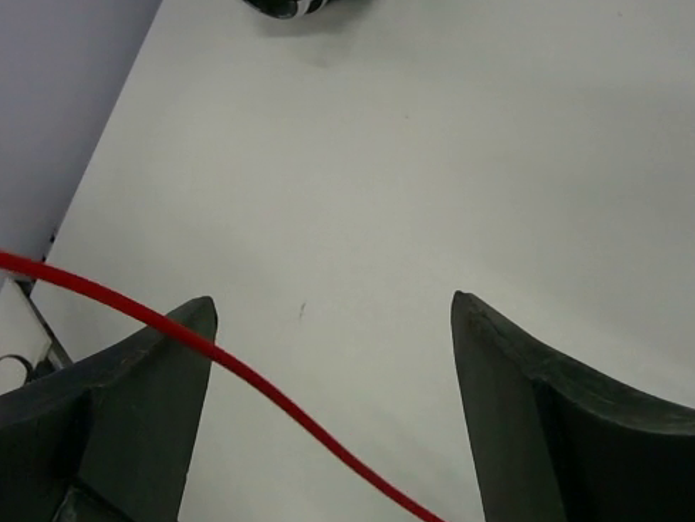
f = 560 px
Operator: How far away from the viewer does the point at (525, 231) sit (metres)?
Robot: Maybe 0.30 m.
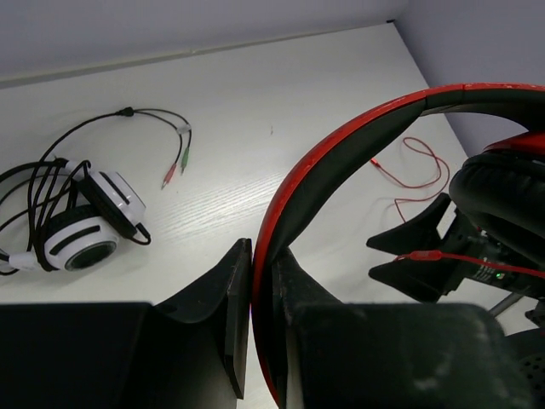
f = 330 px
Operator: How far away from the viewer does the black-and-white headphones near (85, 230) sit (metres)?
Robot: Maybe 0.41 m.
